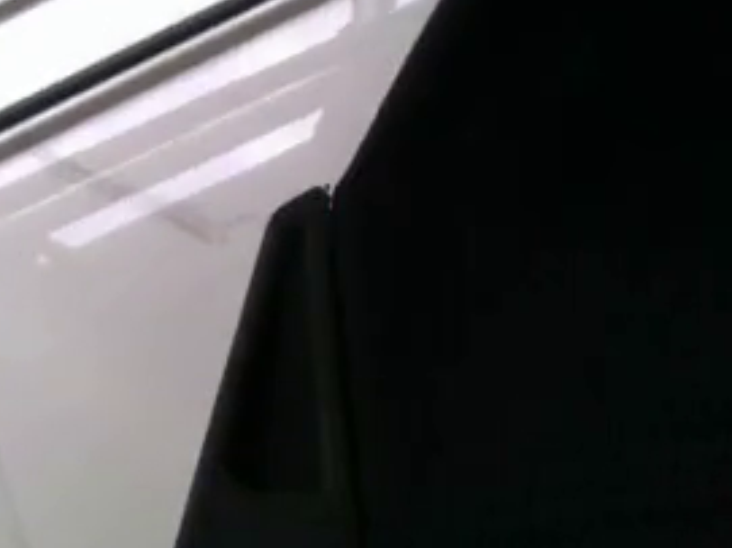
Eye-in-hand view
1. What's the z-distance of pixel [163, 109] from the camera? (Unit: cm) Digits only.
79.9
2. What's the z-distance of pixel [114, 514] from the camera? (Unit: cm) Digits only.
73.1
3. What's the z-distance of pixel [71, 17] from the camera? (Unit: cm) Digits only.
83.3
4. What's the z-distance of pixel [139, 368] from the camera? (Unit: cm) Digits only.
75.3
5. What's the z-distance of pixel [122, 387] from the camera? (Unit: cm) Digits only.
75.0
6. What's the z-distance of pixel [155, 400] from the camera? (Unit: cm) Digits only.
75.2
